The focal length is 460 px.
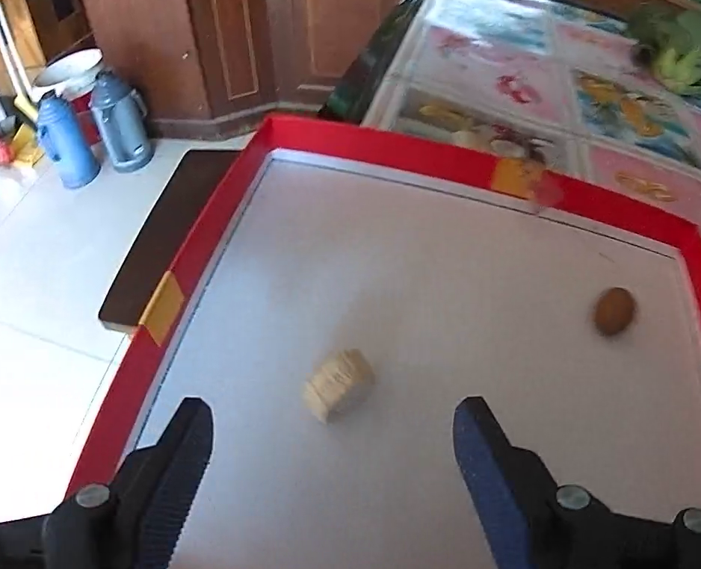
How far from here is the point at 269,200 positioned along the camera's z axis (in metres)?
0.227

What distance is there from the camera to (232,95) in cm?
142.1

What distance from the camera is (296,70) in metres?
1.410

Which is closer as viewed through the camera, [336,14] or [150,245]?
[150,245]

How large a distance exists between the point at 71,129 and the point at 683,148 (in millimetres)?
1572

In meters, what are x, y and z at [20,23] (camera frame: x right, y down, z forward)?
(-1.262, -1.027, 1.220)

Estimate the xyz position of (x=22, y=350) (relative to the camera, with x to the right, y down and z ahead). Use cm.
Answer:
(-88.6, 17.7, 100.8)

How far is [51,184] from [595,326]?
69.88 inches

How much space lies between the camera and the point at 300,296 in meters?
0.195

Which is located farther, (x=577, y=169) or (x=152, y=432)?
(x=577, y=169)

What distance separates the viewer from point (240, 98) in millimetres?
1441

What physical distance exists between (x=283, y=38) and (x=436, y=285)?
1.389 meters

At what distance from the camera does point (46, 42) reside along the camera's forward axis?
134.7cm

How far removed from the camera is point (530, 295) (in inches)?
7.98

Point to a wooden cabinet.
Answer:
[261,24]

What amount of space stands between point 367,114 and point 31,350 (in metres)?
1.163

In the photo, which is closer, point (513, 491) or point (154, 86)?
point (513, 491)

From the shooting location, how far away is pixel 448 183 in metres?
0.240

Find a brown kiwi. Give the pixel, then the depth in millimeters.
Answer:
(614, 311), 178 millimeters
